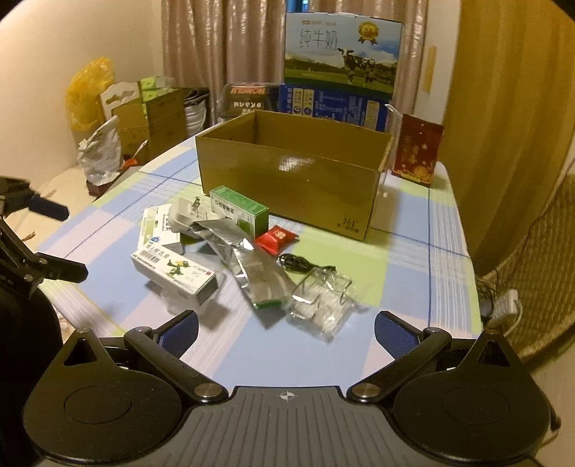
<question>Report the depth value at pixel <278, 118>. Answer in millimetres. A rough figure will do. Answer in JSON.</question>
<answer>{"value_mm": 573}</answer>
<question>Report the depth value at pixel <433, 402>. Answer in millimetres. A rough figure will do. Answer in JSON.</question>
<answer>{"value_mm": 47}</answer>
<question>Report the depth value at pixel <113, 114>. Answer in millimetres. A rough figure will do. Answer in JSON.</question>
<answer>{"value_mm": 1099}</answer>
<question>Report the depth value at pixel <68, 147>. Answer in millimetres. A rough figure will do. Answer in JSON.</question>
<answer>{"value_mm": 1266}</answer>
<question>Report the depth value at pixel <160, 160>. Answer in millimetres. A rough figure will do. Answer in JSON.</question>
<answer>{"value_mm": 668}</answer>
